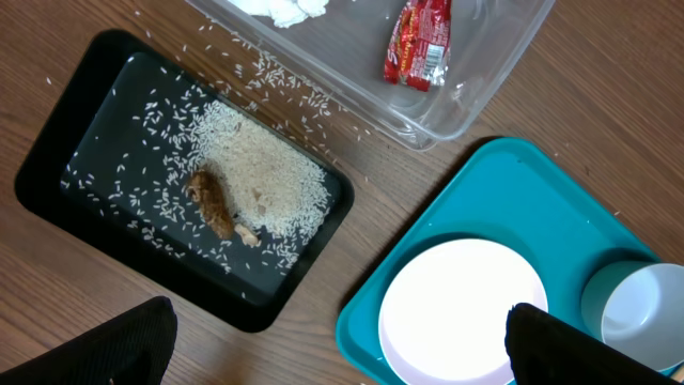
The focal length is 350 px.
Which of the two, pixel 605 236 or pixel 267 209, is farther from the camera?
pixel 605 236

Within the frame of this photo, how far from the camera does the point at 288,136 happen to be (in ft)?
1.16

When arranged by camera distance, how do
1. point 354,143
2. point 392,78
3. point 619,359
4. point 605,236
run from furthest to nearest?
point 605,236, point 354,143, point 392,78, point 619,359

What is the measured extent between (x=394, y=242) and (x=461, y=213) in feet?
0.26

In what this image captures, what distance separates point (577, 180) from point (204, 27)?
42.2cm

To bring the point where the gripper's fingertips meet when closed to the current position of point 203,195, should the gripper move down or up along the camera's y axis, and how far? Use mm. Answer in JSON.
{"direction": "up", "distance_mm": 33}

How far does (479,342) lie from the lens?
0.40m

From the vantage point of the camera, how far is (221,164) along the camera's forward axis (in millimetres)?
350

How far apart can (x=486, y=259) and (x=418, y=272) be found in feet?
0.26

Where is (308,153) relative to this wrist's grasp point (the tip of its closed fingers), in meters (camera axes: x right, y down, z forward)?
(-0.036, -0.075, 0.257)

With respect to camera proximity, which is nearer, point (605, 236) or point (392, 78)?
point (392, 78)

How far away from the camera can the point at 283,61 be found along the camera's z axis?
1.124 feet

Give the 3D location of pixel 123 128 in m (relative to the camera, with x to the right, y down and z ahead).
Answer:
(-0.218, -0.064, 0.340)

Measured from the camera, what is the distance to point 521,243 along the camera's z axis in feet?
1.27

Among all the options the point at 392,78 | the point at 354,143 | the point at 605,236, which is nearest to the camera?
the point at 392,78

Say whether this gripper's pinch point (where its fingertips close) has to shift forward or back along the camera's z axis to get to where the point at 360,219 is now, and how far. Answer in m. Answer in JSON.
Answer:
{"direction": "forward", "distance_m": 0.277}

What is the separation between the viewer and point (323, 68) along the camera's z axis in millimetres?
342

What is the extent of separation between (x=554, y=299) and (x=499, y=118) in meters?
0.22

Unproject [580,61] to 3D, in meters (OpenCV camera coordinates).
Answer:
(0.249, -0.140, 0.362)

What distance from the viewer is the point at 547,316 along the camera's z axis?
0.08 metres

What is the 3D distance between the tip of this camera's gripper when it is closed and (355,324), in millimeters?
314

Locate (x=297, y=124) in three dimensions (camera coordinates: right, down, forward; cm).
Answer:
(-4.8, -7.1, 35.3)

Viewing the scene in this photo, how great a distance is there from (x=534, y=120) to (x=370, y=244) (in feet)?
0.72

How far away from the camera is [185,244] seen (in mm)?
362

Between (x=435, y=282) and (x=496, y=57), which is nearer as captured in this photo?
(x=496, y=57)

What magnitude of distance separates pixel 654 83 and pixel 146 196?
0.55m

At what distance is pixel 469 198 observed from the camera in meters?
0.38
